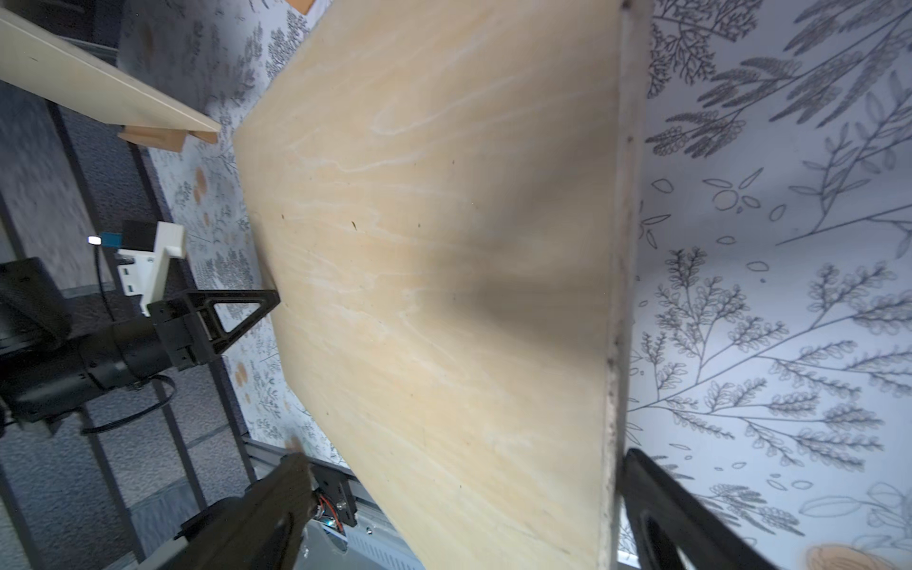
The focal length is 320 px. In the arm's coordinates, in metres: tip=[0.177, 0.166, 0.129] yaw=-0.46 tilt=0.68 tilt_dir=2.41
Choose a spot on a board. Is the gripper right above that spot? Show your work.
Board: at (438, 143)
Where the gripper would land: (509, 418)
Gap right in the picture ≈ -0.036 m
Gap up in the picture ≈ 0.089 m
Picture right, in the arm's axes = (cos(yaw), sin(yaw)) = (cos(-0.46), sin(-0.46)) = (0.896, -0.444)
Picture up, in the arm's axes = (-sin(yaw), cos(yaw)) = (0.444, 0.896)
Move = gap right × picture right + gap up × picture up = -0.036 × (0.896, -0.444) + 0.089 × (0.444, 0.896) = (0.007, 0.096) m
Goal = tip + move = (0.177, 0.166) + (0.007, 0.096) = (0.184, 0.262) m
Length of the move = √(0.007² + 0.096²) = 0.096 m
Lined up (within 0.02 m)? 0.096 ≥ 0.02, so no
